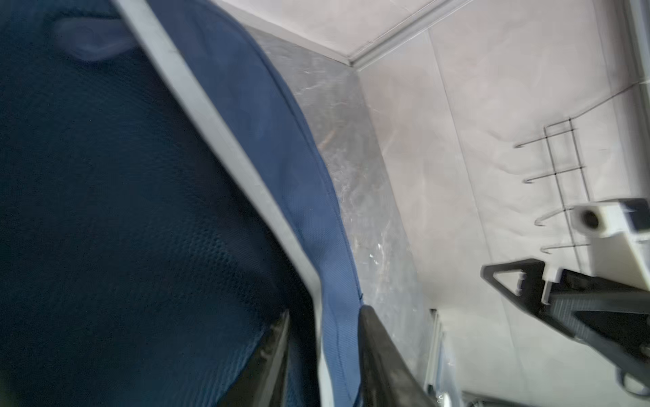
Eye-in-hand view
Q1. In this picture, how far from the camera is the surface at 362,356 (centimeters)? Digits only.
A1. 8.5

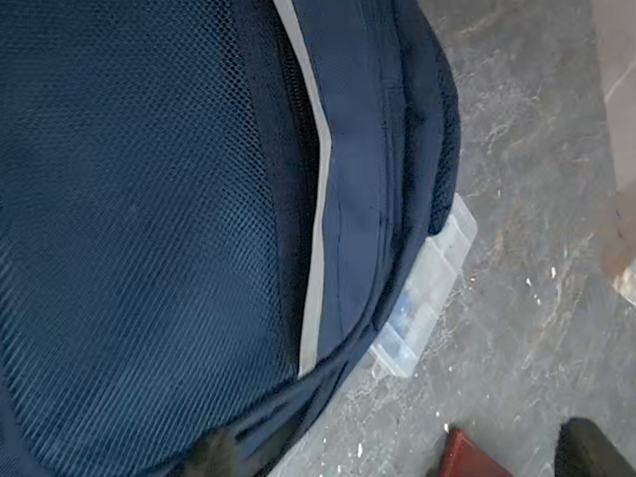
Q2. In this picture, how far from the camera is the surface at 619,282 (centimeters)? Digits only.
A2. 17.6

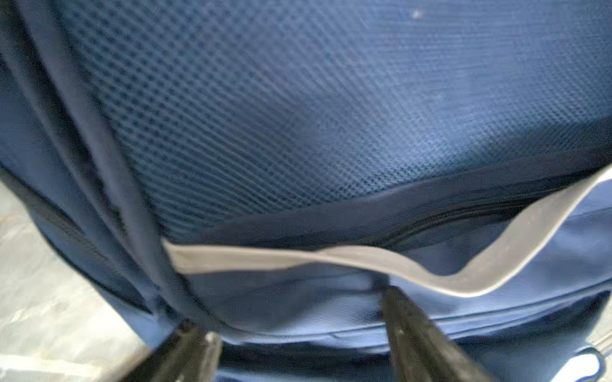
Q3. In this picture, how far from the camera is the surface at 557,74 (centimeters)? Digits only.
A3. 6.3

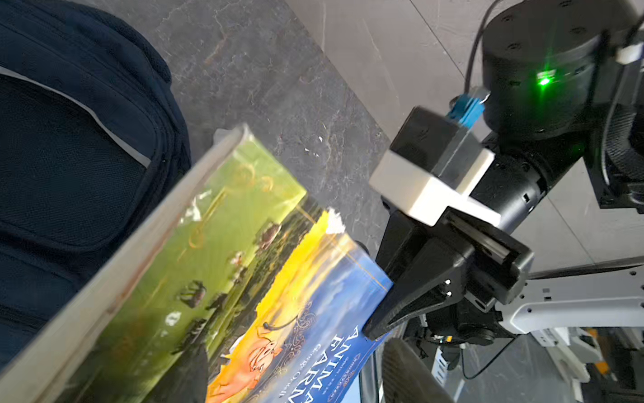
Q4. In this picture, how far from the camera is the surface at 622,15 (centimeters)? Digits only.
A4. 15.8

